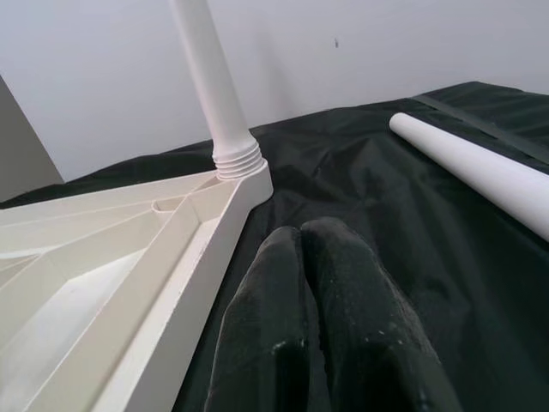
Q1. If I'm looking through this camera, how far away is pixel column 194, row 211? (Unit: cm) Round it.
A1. Around 35 cm

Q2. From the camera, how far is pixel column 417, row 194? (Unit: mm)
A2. Around 308 mm

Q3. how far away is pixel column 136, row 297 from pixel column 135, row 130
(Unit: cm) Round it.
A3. Around 42 cm

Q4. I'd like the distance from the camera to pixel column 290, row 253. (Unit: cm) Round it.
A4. Around 7 cm

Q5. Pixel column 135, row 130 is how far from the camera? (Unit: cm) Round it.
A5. Around 59 cm

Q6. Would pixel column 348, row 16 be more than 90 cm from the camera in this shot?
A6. No

